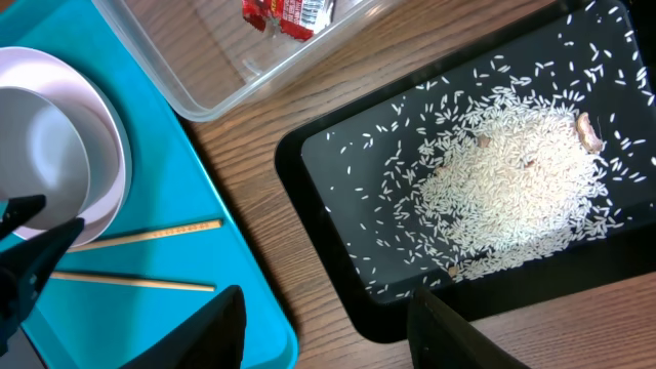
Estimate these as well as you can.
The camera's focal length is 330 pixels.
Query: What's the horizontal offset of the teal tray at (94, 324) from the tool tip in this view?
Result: 262 mm left
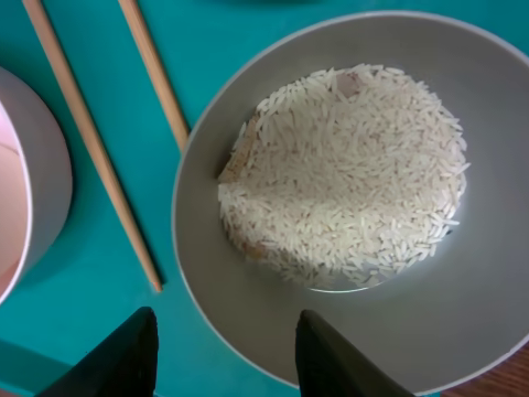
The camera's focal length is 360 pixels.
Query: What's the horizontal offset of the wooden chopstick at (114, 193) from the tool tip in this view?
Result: 51 mm left
